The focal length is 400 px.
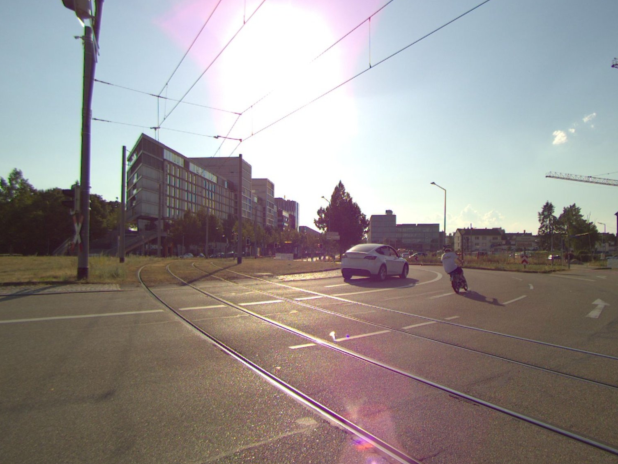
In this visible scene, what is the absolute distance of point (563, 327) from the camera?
7.66 m

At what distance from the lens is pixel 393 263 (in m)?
19.0

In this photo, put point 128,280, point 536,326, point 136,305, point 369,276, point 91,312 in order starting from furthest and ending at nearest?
point 369,276 > point 128,280 > point 136,305 > point 91,312 > point 536,326

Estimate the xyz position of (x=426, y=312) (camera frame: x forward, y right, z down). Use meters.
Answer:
(8.97, 2.65, 1.74)

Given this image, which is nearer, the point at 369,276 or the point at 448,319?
the point at 448,319

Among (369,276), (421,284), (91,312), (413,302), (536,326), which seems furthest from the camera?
(369,276)

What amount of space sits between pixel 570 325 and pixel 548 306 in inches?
109

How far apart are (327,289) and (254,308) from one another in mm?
4163

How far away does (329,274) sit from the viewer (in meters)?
19.2

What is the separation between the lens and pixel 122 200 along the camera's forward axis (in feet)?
103

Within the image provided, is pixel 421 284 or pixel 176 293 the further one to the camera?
pixel 421 284

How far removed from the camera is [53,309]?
8.51m

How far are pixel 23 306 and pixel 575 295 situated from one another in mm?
15302

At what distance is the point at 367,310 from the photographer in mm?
8954

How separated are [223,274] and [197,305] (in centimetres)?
892

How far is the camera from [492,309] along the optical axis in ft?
31.4

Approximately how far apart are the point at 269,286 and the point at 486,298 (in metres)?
6.69

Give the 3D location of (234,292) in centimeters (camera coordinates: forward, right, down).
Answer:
(1155, -211, 166)

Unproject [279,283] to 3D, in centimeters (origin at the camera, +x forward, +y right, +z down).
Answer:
(1436, -102, 175)

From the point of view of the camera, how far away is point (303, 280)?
15.7 metres

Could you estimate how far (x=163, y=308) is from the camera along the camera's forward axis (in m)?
8.81

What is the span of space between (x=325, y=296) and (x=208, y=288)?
360 cm
